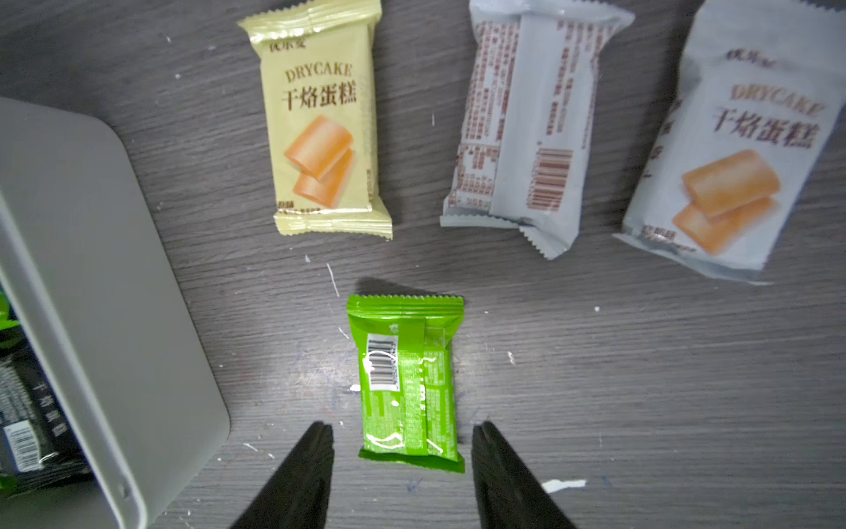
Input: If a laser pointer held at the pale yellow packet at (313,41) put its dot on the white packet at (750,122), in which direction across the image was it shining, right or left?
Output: Right.
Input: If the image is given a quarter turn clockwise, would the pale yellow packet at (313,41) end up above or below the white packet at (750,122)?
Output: Above.
